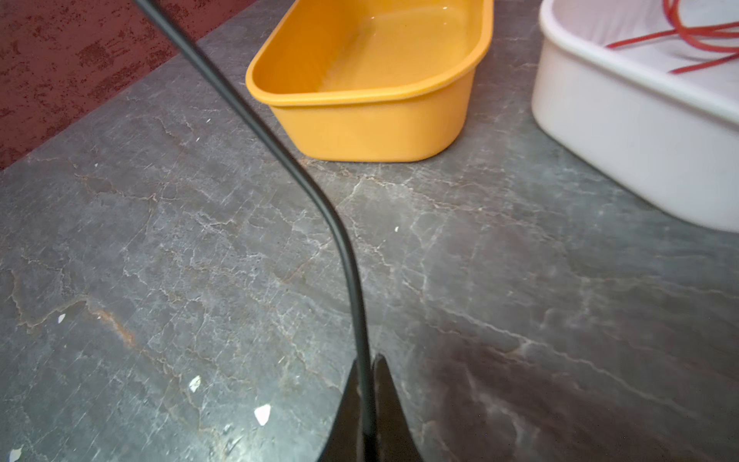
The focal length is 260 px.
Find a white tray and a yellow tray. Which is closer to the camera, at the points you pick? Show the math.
White tray: at (620, 119), depth ≈ 12.5 cm
Yellow tray: at (380, 128), depth ≈ 16.3 cm
Depths: 12.5 < 16.3
Answer: white tray
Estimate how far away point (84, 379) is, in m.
0.169
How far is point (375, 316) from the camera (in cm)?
14.7
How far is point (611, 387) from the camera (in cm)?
11.0
